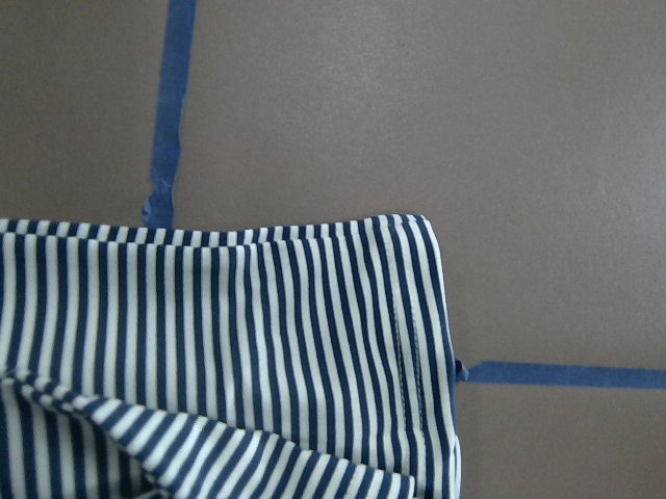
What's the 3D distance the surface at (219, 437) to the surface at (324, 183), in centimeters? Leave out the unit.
10.2
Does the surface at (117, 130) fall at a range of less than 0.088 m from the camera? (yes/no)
no
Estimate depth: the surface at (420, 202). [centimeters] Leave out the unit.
20.7
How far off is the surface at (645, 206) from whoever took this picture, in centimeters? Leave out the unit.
24.8
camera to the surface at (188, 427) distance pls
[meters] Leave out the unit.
0.165
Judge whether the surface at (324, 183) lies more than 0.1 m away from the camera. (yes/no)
yes
